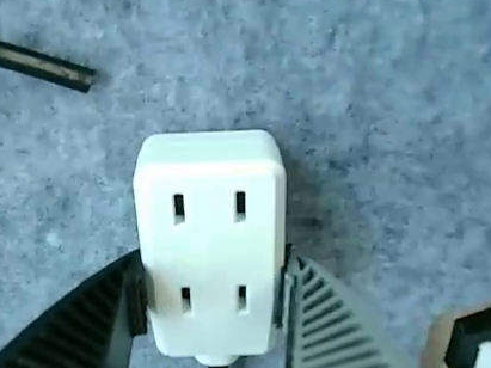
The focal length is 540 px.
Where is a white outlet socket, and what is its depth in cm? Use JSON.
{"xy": [209, 220], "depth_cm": 10.6}
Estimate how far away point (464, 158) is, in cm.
11.4
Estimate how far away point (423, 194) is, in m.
0.12
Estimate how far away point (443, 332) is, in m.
0.13
